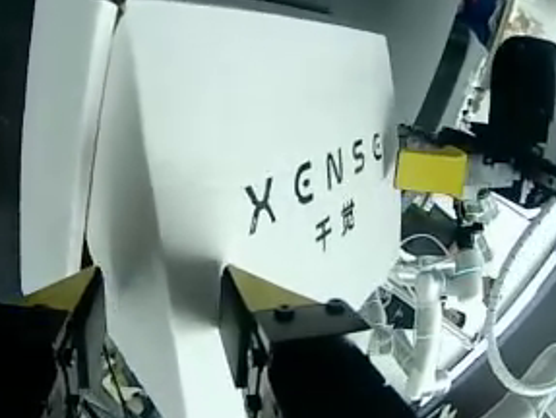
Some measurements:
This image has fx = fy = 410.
Let me know the depth of point column 398, row 84.
approximately 46.5 cm

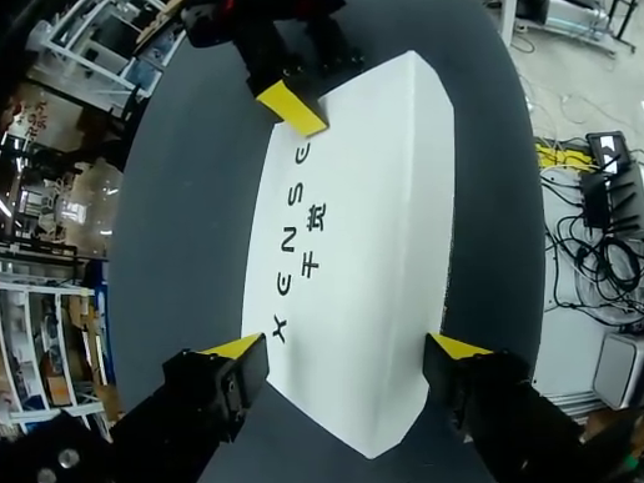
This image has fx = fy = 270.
Let me know the depth of point column 554, row 372.
approximately 54.0 cm

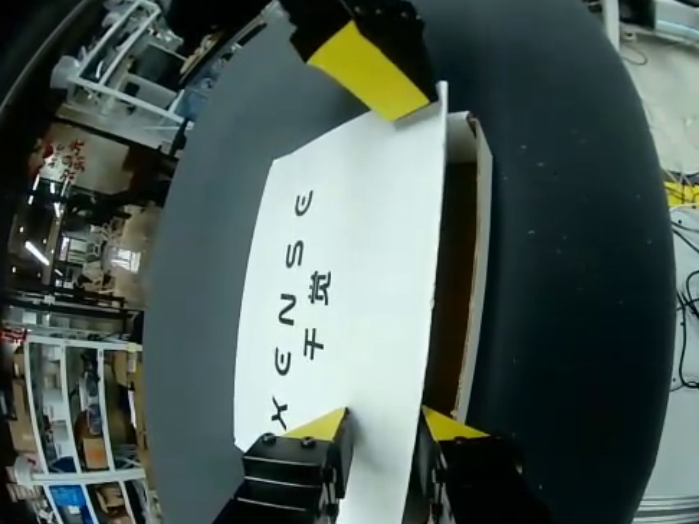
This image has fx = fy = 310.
Let me know the depth of point column 555, row 314.
approximately 11.6 cm

